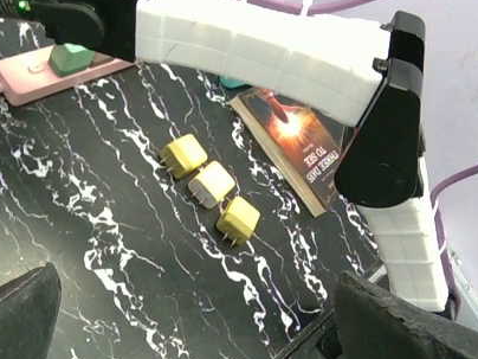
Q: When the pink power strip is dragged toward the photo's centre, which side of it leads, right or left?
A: right
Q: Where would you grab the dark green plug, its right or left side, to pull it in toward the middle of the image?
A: right
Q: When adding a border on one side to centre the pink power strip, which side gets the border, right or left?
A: left
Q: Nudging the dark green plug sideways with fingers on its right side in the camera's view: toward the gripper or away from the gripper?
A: away from the gripper
